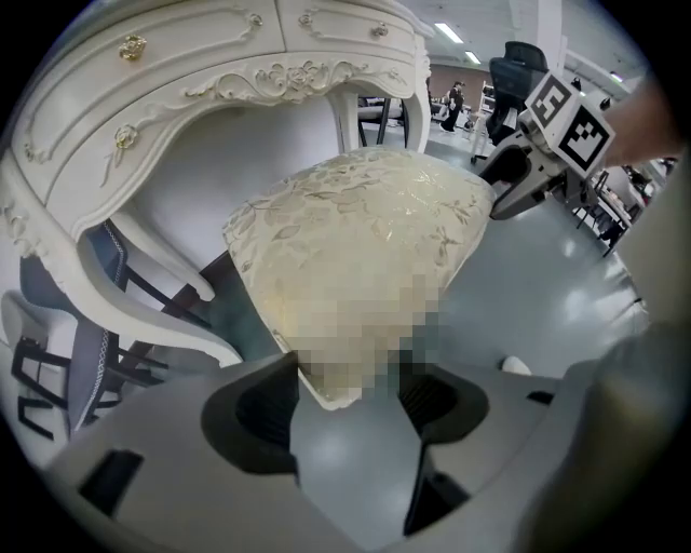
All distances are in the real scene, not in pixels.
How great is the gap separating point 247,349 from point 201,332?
195 mm

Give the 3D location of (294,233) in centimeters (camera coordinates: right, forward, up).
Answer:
(-3.5, 10.9, 2.9)

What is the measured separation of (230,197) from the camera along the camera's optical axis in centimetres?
50.1

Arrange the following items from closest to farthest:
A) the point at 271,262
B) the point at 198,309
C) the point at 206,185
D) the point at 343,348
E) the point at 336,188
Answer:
the point at 343,348
the point at 271,262
the point at 336,188
the point at 206,185
the point at 198,309

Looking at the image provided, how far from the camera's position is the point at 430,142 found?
1.657m

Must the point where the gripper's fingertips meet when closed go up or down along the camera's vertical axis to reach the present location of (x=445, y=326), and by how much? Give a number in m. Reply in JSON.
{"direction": "down", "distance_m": 0.099}

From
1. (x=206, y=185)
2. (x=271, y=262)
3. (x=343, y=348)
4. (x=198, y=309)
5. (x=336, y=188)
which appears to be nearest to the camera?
(x=343, y=348)

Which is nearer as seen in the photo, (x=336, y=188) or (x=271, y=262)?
(x=271, y=262)

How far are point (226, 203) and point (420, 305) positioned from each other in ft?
2.292

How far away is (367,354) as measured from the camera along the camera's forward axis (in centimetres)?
7.6

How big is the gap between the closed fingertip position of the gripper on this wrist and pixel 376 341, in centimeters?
3.8

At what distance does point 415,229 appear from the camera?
0.106 meters

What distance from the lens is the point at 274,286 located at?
9.5 centimetres

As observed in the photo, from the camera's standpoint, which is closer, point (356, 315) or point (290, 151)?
point (356, 315)

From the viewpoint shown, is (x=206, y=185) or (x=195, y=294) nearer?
(x=206, y=185)

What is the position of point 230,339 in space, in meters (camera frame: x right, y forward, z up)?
(-0.392, 0.473, -0.224)

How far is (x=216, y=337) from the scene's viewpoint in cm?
34.4

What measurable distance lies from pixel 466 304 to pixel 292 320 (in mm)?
563

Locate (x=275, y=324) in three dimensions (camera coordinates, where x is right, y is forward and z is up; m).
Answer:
(-0.038, 0.085, -0.028)

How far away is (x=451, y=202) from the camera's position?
117 mm

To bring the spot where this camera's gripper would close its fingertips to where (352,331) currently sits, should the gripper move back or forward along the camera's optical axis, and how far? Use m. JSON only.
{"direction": "back", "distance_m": 0.031}

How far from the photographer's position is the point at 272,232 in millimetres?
113

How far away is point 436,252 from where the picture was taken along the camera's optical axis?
0.098 meters

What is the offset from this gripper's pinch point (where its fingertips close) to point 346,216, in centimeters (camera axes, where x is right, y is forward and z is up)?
(-0.6, 0.4, 9.6)

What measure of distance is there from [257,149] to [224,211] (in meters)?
0.265

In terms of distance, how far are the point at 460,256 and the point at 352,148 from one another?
2.607 feet

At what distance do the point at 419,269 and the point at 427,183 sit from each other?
0.096 meters
